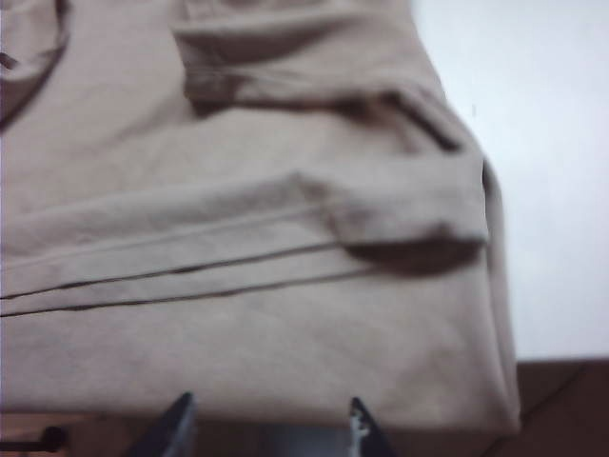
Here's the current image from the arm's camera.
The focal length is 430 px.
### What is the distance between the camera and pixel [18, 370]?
about 27.1 centimeters

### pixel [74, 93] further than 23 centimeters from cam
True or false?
true

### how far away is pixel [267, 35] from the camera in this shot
about 26.6 centimeters

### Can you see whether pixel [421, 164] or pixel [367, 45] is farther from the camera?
pixel [367, 45]

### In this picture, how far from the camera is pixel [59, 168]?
about 33.1 centimeters

